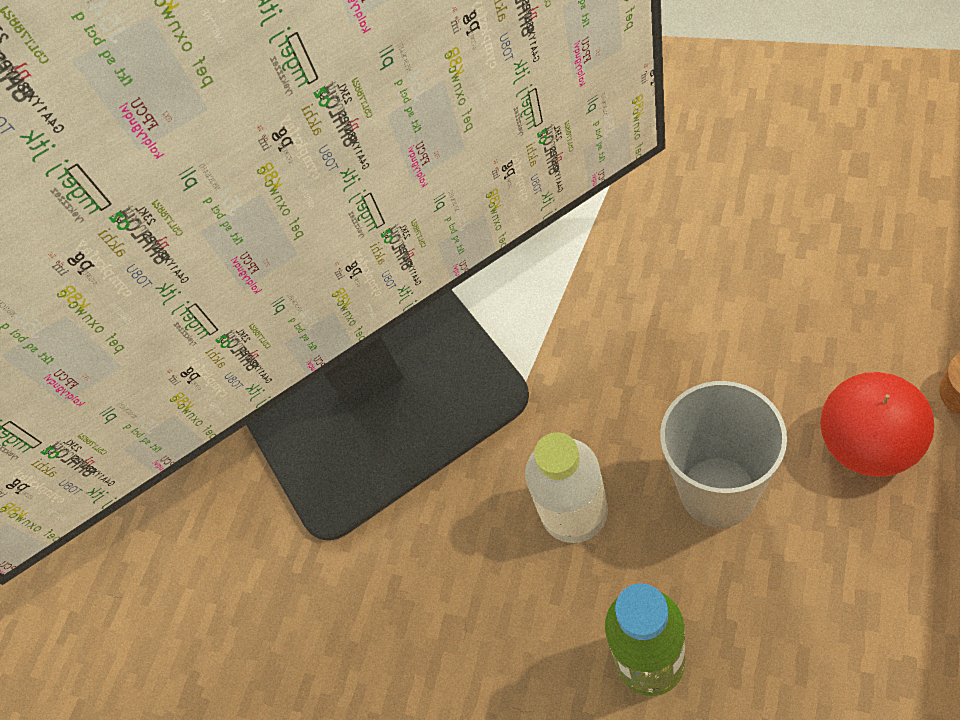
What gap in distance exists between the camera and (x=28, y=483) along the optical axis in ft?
2.040

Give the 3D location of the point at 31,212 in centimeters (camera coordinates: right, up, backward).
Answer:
(-23.5, 7.7, -48.1)

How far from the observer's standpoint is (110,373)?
593mm

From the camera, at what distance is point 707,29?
83.78 inches

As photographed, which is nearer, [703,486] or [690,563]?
[703,486]

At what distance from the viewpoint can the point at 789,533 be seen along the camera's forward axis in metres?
0.683

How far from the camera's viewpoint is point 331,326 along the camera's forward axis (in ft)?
2.241

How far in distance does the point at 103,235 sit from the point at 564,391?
397 millimetres

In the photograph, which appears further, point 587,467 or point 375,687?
point 375,687

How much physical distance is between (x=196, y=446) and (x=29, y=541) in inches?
5.23

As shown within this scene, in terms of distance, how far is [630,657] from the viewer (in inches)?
22.04

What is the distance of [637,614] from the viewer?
0.535m

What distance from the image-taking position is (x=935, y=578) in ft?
2.126

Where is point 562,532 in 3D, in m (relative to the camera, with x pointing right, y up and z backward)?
(0.062, -0.130, -0.693)

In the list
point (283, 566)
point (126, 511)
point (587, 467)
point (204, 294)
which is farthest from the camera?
point (126, 511)

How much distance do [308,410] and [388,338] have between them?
95 millimetres

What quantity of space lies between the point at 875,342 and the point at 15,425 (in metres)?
0.637
